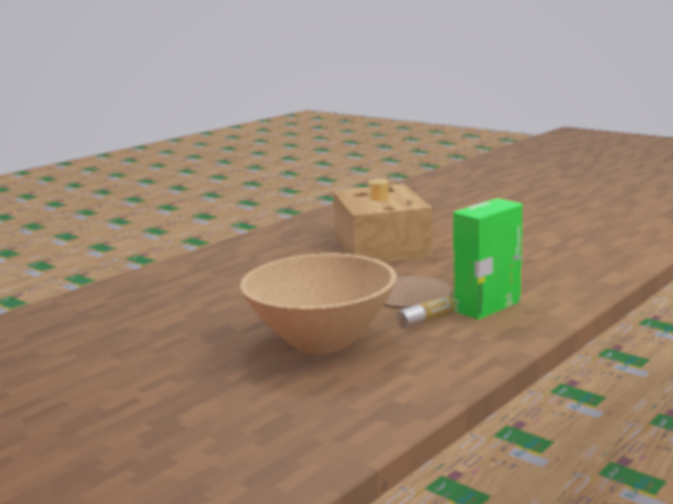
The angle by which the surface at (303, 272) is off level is 63 deg.
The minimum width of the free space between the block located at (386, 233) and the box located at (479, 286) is 7 in.
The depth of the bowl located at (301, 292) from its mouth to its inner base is 3 in.
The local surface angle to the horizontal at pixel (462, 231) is 90 deg.
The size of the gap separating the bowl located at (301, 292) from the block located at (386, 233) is 7 in.
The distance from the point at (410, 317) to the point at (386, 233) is 9 in.
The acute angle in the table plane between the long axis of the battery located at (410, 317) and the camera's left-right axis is 34 deg.
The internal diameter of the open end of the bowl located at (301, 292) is 6 in.
